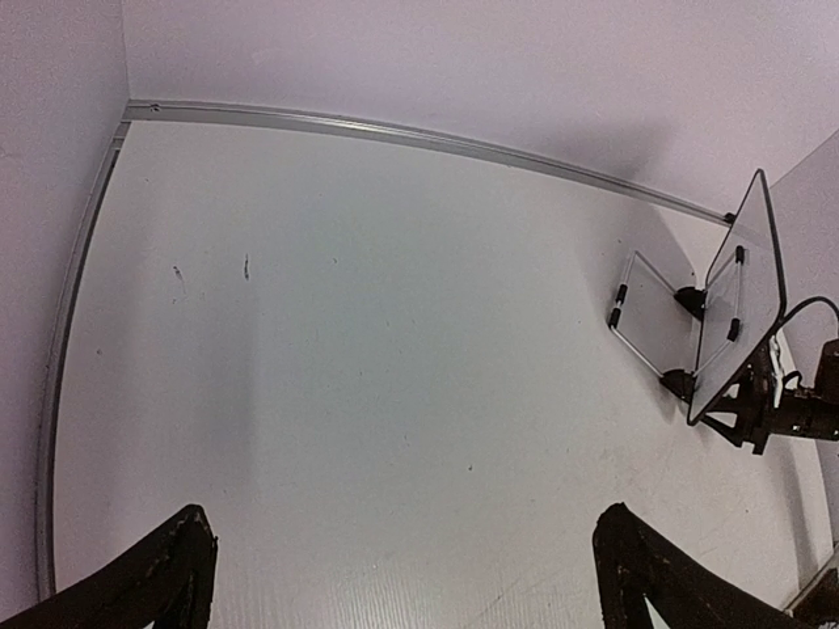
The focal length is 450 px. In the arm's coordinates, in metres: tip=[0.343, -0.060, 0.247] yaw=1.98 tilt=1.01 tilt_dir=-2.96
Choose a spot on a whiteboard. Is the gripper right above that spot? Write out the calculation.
Whiteboard: pixel (342, 343)
Going straight down, the gripper lands at: (295, 534)
Offset right in the image ≈ 0.026 m
Offset up in the image ≈ 0.161 m
Image right, in the arm's axes = (cos(yaw), sin(yaw)) = (cos(1.98), sin(1.98)) = (-0.398, 0.917)
Image up, in the arm's axes = (-sin(yaw), cos(yaw)) = (-0.917, -0.398)
Move = offset right × image right + offset up × image up = 0.026 × (-0.398, 0.917) + 0.161 × (-0.917, -0.398) = (-0.158, -0.040) m
Goal = tip + move = (0.343, -0.060) + (-0.158, -0.040) = (0.185, -0.100) m
Distance to move = √((-0.158)² + (-0.040)²) = 0.163 m
Lined up (within 0.02 m)? 0.163 ≥ 0.02, so no
